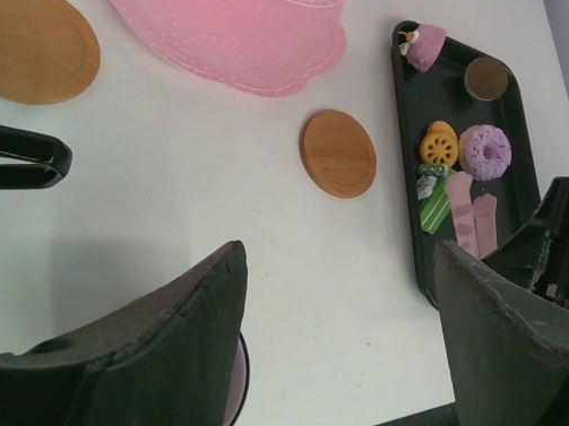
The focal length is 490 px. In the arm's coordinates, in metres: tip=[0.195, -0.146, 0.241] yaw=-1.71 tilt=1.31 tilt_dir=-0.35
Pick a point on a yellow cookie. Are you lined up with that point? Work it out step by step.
Yellow cookie: at (440, 146)
Spot straight below the gripper: (129, 316)
Offset right in the image ≈ 0.303 m
Offset up in the image ≈ 0.204 m
Image right, in the arm's axes = (cos(yaw), sin(yaw)) = (cos(-1.71), sin(-1.71)) = (-0.139, -0.990)
Image up, in the arm's axes = (-sin(yaw), cos(yaw)) = (0.990, -0.139)
Move = offset right × image right + offset up × image up = 0.303 × (-0.139, -0.990) + 0.204 × (0.990, -0.139) = (0.160, -0.328) m
Target = tip + move = (0.195, -0.146) + (0.160, -0.328) = (0.355, -0.474) m
Length of the move = √(0.160² + (-0.328)²) = 0.365 m
Lined up (within 0.02 m)? 0.365 ≥ 0.02, so no
